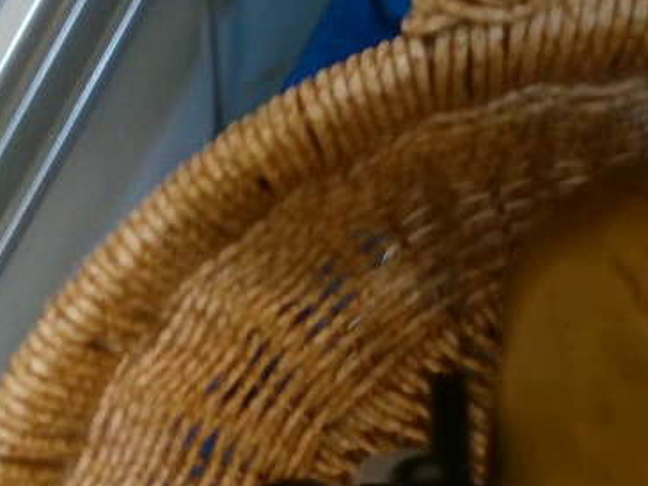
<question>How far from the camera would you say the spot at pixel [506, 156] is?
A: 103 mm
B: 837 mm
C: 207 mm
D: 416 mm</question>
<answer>C: 207 mm</answer>
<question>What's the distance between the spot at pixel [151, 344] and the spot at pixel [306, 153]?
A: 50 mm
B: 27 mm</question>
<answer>A: 50 mm</answer>
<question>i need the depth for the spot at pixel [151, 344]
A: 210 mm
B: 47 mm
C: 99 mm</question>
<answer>A: 210 mm</answer>
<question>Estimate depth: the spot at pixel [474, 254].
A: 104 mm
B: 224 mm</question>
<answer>B: 224 mm</answer>
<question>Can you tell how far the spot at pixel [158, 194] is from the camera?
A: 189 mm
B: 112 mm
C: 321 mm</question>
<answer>A: 189 mm</answer>
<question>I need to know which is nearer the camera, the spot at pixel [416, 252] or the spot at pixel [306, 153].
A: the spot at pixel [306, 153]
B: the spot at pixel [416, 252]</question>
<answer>A: the spot at pixel [306, 153]</answer>
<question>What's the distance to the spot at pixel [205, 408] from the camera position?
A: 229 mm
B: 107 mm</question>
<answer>A: 229 mm</answer>
